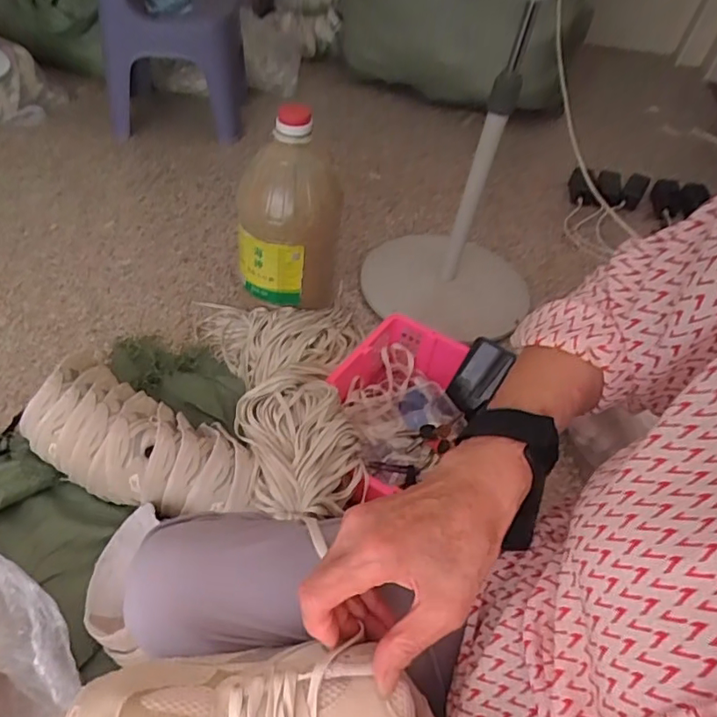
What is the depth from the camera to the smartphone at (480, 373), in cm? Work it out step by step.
Edge pixels: (500, 343), (459, 411)
Real span across the view ≈ 16.0 cm
Span in pixels = sqrt((500 - 459)^2 + (411 - 343)^2) = 79 px
Focal length ≈ 540 px
Distance = focal length * real span / span in pixels = 540 * 16.0 / 79 = 109.4 cm
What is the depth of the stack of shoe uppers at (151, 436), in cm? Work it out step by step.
Edge pixels: (37, 391), (250, 510)
Real span across the view ≈ 38.6 cm
Span in pixels = sqrt((250 - 37)^2 + (510 - 391)^2) = 244 px
Distance = focal length * real span / span in pixels = 540 * 38.6 / 244 = 85.4 cm
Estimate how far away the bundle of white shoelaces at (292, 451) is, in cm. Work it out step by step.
Edge pixels: (298, 366), (298, 518)
Real span across the view ≈ 23.7 cm
Span in pixels = 518 - 366 = 152 px
Distance = focal length * real span / span in pixels = 540 * 23.7 / 152 = 84.2 cm
